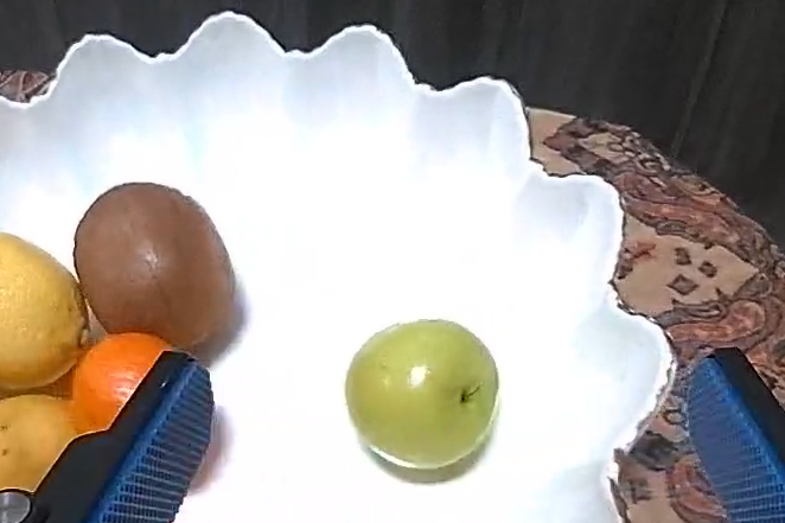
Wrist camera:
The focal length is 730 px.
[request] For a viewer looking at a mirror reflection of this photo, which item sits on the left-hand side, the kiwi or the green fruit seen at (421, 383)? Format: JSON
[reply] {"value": "the green fruit"}
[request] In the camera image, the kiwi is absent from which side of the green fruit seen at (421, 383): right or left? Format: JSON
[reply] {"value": "right"}
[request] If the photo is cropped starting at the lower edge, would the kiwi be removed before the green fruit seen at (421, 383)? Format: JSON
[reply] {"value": "no"}
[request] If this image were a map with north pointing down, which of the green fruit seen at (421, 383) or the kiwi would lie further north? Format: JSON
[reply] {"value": "the green fruit"}
